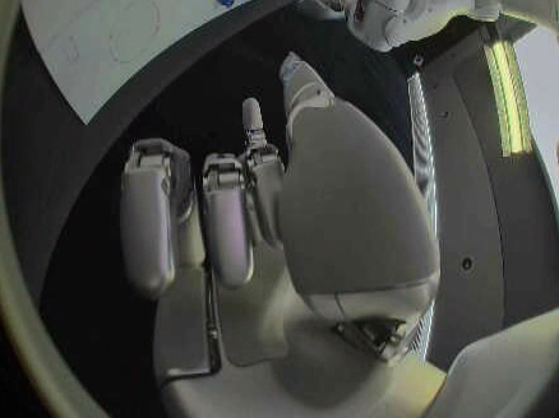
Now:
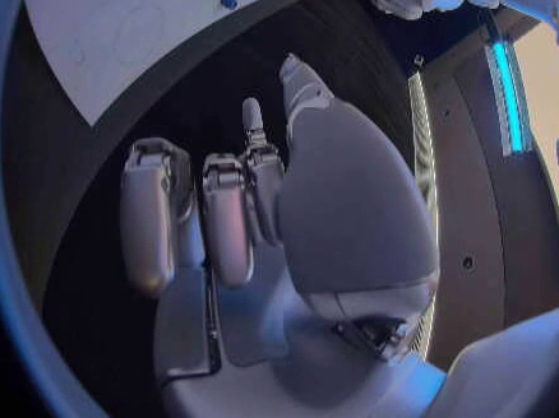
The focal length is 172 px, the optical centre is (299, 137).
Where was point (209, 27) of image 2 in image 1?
[206, 25]
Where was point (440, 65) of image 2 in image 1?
[440, 65]
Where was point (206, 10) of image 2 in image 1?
[202, 8]
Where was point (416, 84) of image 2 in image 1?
[416, 84]
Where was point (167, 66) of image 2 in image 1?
[163, 65]
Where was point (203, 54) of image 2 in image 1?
[200, 52]
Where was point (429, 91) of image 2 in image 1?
[428, 91]
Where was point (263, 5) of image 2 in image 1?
[261, 4]
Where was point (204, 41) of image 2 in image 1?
[201, 39]
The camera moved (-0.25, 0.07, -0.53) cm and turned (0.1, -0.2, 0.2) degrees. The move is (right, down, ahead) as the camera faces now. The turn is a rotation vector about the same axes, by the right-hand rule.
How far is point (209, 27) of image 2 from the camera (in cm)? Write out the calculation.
In image 1: (206, 25)
Lens distortion: too large to triangulate
Estimated depth: about 25.7 cm
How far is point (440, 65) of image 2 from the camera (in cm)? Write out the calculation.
In image 1: (440, 65)
Lens distortion: too large to triangulate
Estimated depth: about 206.1 cm
